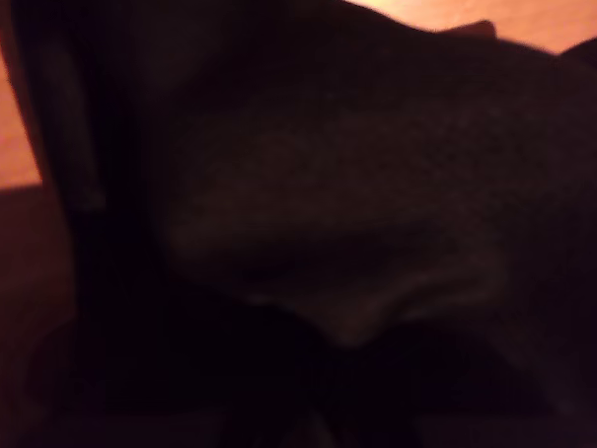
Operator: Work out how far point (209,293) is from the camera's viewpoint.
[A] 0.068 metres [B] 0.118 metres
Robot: [B]
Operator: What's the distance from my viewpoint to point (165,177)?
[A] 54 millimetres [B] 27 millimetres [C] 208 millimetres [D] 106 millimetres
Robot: [D]
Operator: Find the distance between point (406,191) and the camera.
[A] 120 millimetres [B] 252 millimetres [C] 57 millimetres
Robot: [A]
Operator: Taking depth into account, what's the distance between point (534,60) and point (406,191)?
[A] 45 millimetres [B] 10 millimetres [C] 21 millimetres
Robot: [A]
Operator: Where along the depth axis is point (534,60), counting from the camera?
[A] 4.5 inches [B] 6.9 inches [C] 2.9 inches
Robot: [A]
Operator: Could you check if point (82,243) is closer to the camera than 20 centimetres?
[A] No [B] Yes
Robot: [B]
